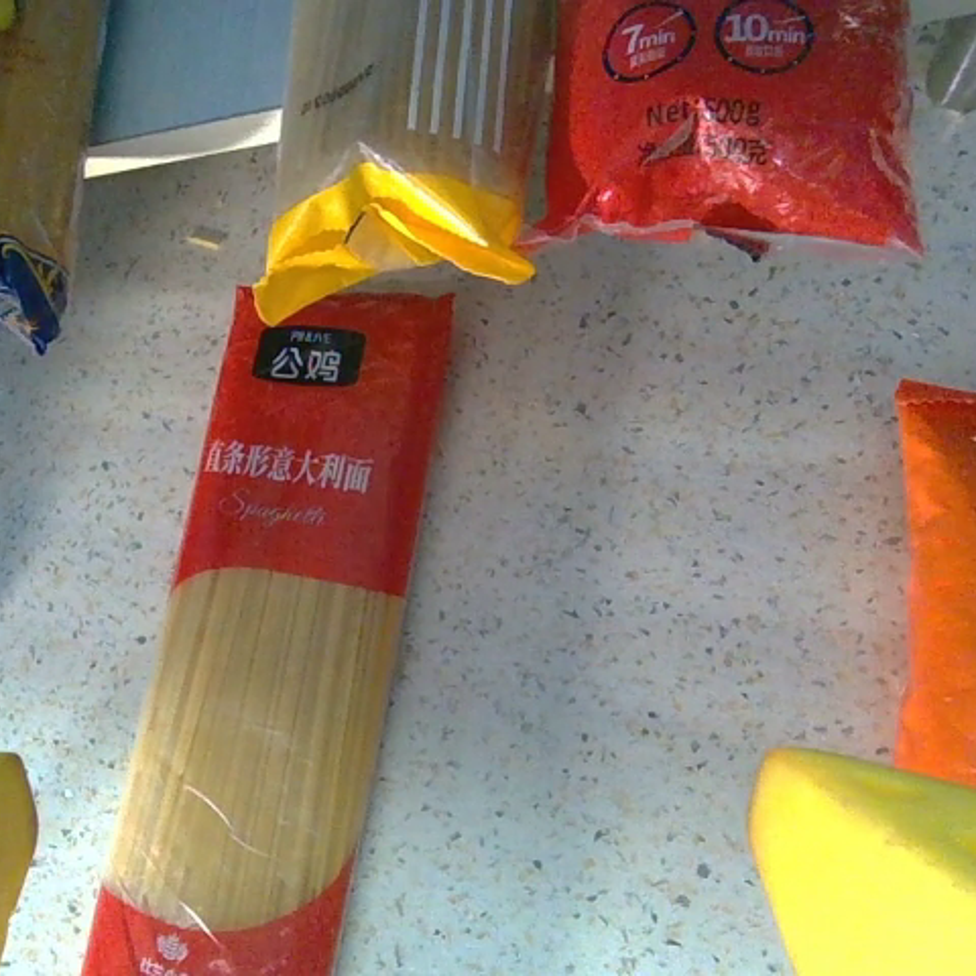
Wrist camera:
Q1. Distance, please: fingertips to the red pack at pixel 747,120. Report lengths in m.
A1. Approximately 0.161 metres

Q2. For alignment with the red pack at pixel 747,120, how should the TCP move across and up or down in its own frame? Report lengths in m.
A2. Right by 0.079 metres / up by 0.070 metres

